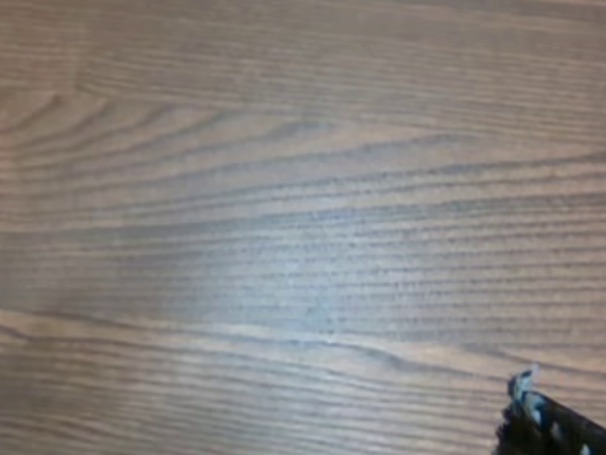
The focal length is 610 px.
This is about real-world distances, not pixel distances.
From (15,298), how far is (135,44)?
0.16 metres

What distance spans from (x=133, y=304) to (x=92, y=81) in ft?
0.42

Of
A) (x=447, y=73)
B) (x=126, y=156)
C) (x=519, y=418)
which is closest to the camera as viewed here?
(x=519, y=418)

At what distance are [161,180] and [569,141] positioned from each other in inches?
9.49

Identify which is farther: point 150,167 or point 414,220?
point 414,220

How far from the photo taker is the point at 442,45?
0.38 metres

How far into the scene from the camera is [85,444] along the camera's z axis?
0.971ft

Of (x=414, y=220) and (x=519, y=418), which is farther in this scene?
(x=414, y=220)

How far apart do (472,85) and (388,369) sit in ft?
0.58

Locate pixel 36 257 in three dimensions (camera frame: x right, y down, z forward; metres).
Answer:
(-0.142, 0.016, 0.308)

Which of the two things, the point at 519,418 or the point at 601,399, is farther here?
the point at 601,399

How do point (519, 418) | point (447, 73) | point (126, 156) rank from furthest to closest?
1. point (447, 73)
2. point (126, 156)
3. point (519, 418)

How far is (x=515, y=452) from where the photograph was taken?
10.0 cm

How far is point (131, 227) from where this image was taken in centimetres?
32.1

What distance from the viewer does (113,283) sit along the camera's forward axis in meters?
0.31

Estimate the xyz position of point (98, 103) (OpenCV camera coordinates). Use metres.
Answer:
(-0.117, -0.070, 0.331)

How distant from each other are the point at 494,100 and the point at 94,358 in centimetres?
27.3

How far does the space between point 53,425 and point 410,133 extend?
0.25m

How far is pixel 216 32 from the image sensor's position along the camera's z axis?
13.92 inches

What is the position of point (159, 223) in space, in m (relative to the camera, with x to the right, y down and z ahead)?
(-0.079, -0.002, 0.325)

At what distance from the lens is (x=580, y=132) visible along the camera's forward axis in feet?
1.26

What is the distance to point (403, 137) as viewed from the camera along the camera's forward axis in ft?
1.19

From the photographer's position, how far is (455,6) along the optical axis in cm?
38.7
